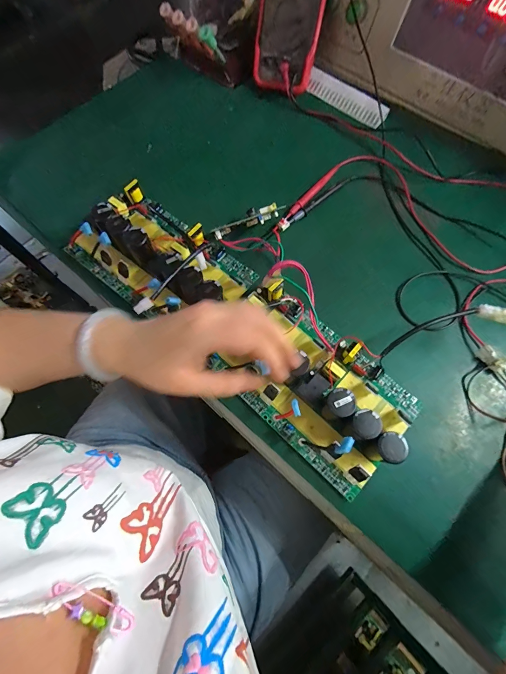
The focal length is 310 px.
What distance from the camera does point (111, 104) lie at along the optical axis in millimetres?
555

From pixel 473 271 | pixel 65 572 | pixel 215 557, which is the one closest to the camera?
pixel 65 572

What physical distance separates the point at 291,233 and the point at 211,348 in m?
0.282

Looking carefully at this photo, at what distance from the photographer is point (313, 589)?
903 mm

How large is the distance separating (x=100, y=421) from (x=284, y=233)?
0.442 meters

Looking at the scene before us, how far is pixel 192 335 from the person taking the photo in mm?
223

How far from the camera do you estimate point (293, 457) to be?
0.353 meters

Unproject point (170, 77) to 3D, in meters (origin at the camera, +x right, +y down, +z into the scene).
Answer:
(-0.155, -0.487, 0.579)

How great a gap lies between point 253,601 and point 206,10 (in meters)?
0.914

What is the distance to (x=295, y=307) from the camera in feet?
1.325

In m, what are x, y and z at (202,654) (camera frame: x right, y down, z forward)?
(-0.032, 0.201, 0.198)

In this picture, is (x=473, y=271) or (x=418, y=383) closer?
(x=418, y=383)

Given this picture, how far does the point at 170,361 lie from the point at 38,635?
0.578ft

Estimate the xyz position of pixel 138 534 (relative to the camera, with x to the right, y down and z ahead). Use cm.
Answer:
(-9.6, 16.6, 26.2)

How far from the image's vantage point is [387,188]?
1.554 ft

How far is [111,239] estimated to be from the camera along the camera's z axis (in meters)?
0.390

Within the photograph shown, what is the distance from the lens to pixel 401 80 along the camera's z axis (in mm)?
479

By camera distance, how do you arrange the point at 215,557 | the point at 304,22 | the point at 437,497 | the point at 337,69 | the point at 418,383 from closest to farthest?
the point at 215,557 < the point at 437,497 < the point at 418,383 < the point at 304,22 < the point at 337,69

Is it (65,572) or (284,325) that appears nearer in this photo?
(65,572)

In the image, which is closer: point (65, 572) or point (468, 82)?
point (65, 572)

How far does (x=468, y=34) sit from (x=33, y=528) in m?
0.711

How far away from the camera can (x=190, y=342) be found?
22.4 centimetres

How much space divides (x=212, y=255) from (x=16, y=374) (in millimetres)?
265
